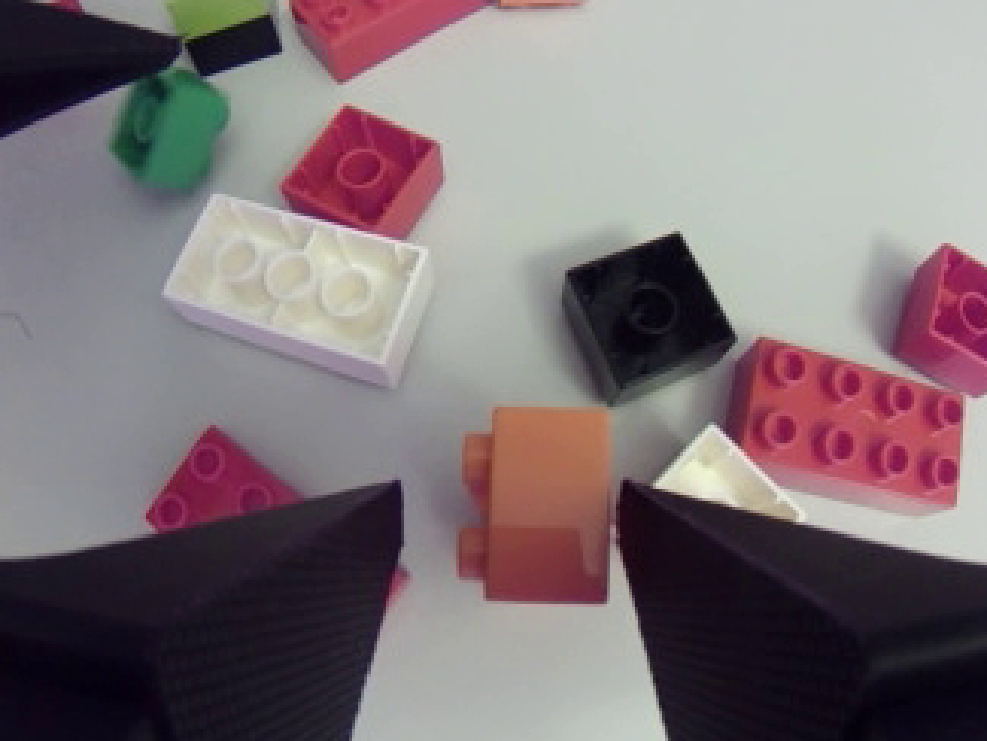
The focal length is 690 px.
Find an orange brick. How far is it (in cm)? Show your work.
Location: (536, 463)
Edge pixels: (534, 408), (534, 599)
Size in pixels = 599 − 408 = 191 px
Physical size ≈ 3.8 cm
Depth = focal length × physical size ÷ size in pixels = 690 × 3.8 ÷ 191 = 13.7 cm
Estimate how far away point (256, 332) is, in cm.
16.4
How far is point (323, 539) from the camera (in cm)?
9.1
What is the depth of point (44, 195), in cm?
19.8
